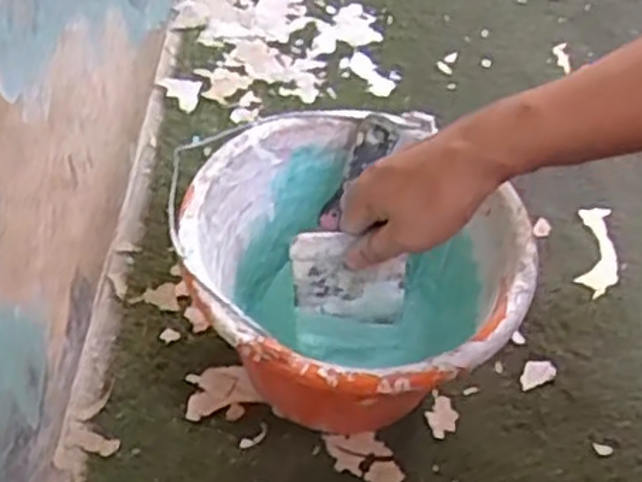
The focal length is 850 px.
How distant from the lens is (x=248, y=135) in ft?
2.132

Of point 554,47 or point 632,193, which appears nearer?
point 632,193

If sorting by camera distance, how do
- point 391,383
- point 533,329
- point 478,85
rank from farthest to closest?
point 478,85
point 533,329
point 391,383

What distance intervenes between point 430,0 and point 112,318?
0.569m

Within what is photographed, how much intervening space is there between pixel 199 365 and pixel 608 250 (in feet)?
1.299

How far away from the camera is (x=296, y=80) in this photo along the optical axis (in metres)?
0.939

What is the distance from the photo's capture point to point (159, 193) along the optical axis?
2.653ft

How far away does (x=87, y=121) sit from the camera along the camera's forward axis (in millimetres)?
660

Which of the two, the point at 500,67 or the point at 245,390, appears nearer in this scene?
the point at 245,390

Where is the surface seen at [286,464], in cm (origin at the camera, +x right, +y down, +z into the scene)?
(-2.6, 16.9, 64.5)

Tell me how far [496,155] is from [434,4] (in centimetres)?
59.4

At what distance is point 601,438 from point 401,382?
0.832 feet

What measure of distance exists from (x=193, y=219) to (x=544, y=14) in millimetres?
648

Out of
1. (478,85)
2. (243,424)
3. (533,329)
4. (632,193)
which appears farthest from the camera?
(478,85)

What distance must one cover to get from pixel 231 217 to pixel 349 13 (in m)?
0.452

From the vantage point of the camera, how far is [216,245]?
64.2 cm

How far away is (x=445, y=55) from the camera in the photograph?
970 millimetres

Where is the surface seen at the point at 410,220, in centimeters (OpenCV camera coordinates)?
(5.5, -1.3, 52.9)

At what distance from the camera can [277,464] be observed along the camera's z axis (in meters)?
0.644

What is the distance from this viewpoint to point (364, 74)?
0.949 meters

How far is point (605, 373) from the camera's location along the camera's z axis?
0.728 m

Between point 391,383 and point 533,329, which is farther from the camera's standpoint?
point 533,329

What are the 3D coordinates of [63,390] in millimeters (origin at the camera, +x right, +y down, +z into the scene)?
(-195, 113, 639)
